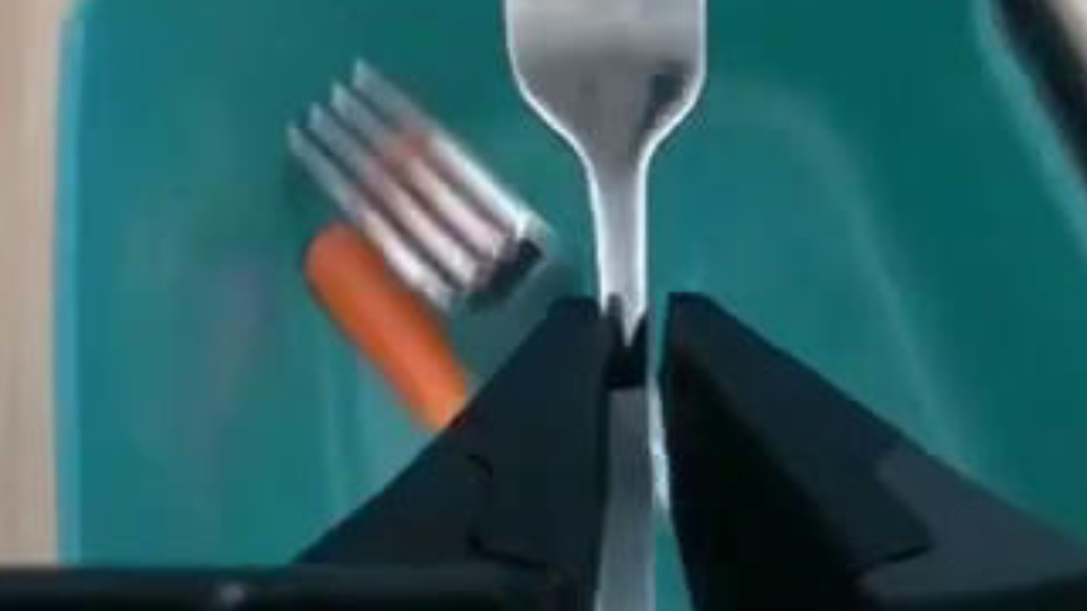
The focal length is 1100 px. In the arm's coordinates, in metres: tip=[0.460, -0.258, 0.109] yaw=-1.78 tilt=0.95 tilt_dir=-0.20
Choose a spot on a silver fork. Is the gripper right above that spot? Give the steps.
Silver fork: pixel (609, 39)
Going straight down, the gripper lands at: (605, 566)
Error right in the picture ≈ -0.002 m
Error up in the picture ≈ 0.029 m
Picture right, in the arm's axes = (cos(yaw), sin(yaw)) = (cos(-1.78), sin(-1.78)) = (-0.208, -0.978)
Picture up, in the arm's axes = (-sin(yaw), cos(yaw)) = (0.978, -0.208)
Move = error right × picture right + error up × picture up = -0.002 × (-0.208, -0.978) + 0.029 × (0.978, -0.208) = (0.029, -0.004) m
New position = tip + move = (0.460, -0.258) + (0.029, -0.004) = (0.489, -0.262) m
Distance to move = √(0.029² + (-0.004)²) = 0.029 m
Lined up (within 0.02 m)? 0.029 ≥ 0.02, so no
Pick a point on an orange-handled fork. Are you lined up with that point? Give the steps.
Orange-handled fork: pixel (395, 266)
Going straight down, the gripper lands at: (605, 566)
Error right in the picture ≈ -0.039 m
Error up in the picture ≈ 0.054 m
Picture right, in the arm's axes = (cos(yaw), sin(yaw)) = (cos(-1.78), sin(-1.78)) = (-0.208, -0.978)
Picture up, in the arm's axes = (-sin(yaw), cos(yaw)) = (0.978, -0.208)
Move = error right × picture right + error up × picture up = -0.039 × (-0.208, -0.978) + 0.054 × (0.978, -0.208) = (0.061, 0.027) m
New position = tip + move = (0.460, -0.258) + (0.061, 0.027) = (0.521, -0.231) m
Distance to move = √(0.061² + 0.027²) = 0.067 m
Lined up (within 0.02 m)? 0.067 ≥ 0.02, so no
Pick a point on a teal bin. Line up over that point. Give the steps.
Teal bin: pixel (888, 212)
Going straight down, the gripper lands at: (605, 566)
Error right in the picture ≈ 0.057 m
Error up in the picture ≈ 0.063 m
Picture right, in the arm's axes = (cos(yaw), sin(yaw)) = (cos(-1.78), sin(-1.78)) = (-0.208, -0.978)
Picture up, in the arm's axes = (-sin(yaw), cos(yaw)) = (0.978, -0.208)
Move = error right × picture right + error up × picture up = 0.057 × (-0.208, -0.978) + 0.063 × (0.978, -0.208) = (0.050, -0.069) m
New position = tip + move = (0.460, -0.258) + (0.050, -0.069) = (0.510, -0.327) m
Distance to move = √(0.050² + (-0.069)²) = 0.085 m
Lined up already (within 0.02 m)? 0.085 ≥ 0.02, so no
